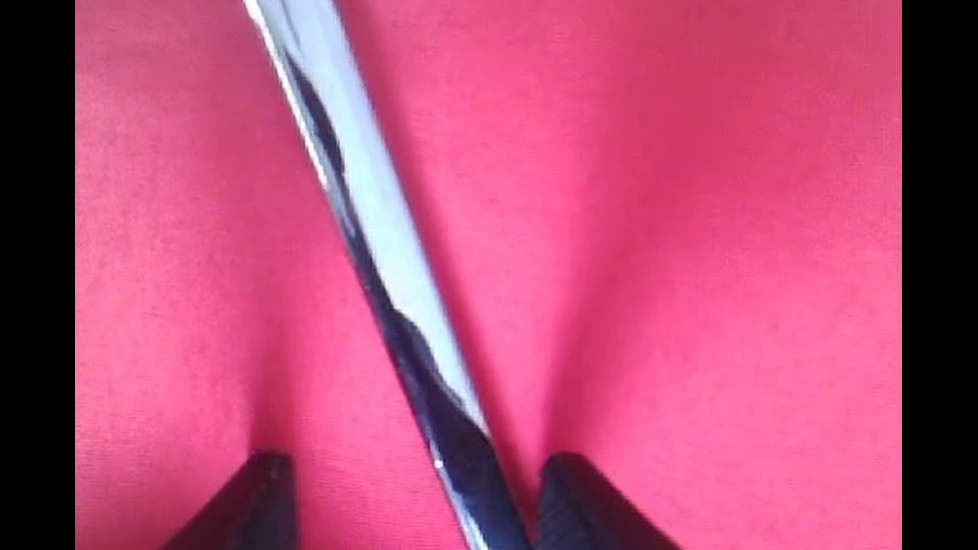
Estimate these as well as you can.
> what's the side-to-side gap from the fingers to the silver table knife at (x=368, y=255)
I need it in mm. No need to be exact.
8 to the left
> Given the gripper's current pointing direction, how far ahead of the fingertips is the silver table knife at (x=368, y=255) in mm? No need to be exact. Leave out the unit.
6
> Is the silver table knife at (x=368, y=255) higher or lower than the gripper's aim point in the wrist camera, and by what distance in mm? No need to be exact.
39 up
